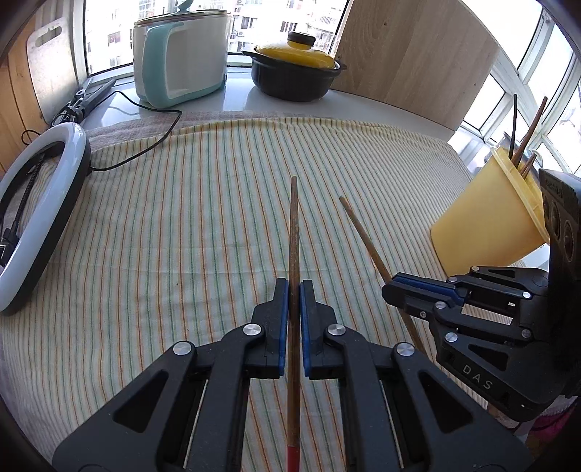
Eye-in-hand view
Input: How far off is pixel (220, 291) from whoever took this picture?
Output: 0.156 m.
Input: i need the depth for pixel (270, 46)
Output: 0.276 m.
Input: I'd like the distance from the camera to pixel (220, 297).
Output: 0.154 m.
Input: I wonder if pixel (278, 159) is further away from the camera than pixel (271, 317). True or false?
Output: True.
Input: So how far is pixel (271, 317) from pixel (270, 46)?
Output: 0.389 m.
